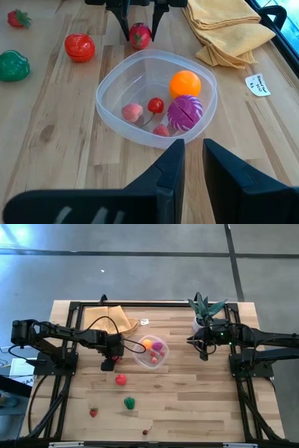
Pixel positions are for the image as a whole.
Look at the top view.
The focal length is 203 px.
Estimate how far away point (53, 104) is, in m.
0.340
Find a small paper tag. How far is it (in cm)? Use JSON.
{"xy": [257, 84], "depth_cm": 41.1}
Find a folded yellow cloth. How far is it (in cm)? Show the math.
Location: (226, 28)
Edge pixels: (194, 34), (274, 34)
Apparent size = 274 - 194 = 80 px
Actual size ~ 20.0 cm
Depth = focal length * actual size / apparent size = 203 * 20.0 / 80 = 50.8 cm
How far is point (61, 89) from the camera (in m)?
0.361
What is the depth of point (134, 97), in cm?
36.3
